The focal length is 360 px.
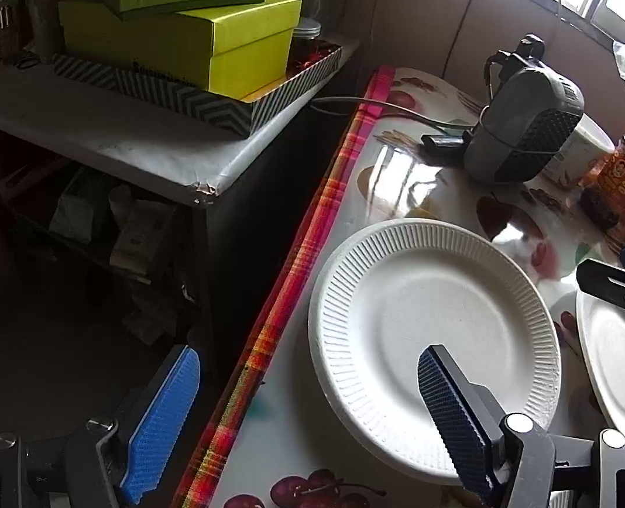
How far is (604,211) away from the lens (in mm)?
340

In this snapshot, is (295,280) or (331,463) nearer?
(331,463)

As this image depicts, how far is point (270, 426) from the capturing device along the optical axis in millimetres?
163

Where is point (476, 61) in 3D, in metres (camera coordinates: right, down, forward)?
(0.291, -0.339, 0.523)

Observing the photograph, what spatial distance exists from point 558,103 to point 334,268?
0.793 feet

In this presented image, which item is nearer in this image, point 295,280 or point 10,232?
point 295,280

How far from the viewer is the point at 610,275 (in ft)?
0.487

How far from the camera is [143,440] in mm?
71

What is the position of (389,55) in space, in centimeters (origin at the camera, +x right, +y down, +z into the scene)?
(13.9, -35.6, 56.5)

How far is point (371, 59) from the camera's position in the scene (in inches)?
22.76

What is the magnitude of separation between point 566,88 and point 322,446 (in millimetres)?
340

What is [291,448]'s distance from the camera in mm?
159

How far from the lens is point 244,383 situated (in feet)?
0.577

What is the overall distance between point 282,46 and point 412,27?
310 millimetres

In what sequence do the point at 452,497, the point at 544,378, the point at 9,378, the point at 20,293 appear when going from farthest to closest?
the point at 20,293 → the point at 9,378 → the point at 544,378 → the point at 452,497

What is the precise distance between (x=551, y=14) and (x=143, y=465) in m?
0.726

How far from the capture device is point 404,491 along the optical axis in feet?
0.498

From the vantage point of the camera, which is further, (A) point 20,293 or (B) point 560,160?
(A) point 20,293

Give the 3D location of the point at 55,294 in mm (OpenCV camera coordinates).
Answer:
(-682, 107, 774)

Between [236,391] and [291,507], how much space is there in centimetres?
6.6

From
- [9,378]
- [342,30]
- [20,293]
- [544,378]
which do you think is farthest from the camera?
[20,293]

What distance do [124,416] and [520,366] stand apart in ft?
0.756

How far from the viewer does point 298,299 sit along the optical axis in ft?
0.698
